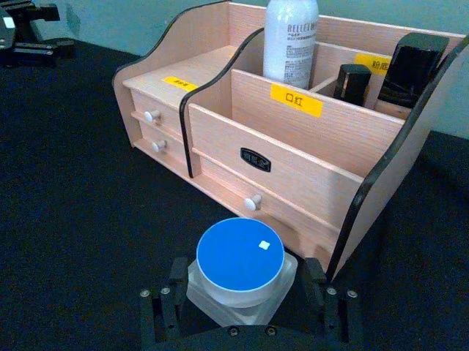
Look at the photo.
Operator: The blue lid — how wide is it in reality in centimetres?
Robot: 5.2
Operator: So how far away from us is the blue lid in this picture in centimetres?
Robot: 17.6
